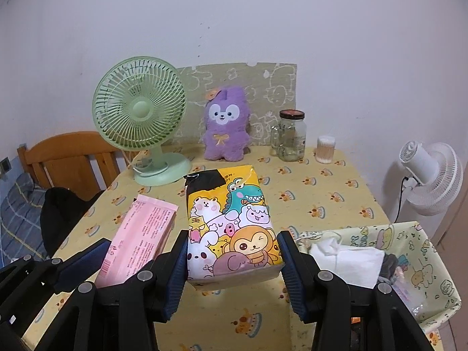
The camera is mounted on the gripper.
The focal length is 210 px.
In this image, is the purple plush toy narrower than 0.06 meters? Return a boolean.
false
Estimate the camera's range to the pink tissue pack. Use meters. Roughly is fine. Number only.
0.13
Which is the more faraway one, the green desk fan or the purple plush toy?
purple plush toy
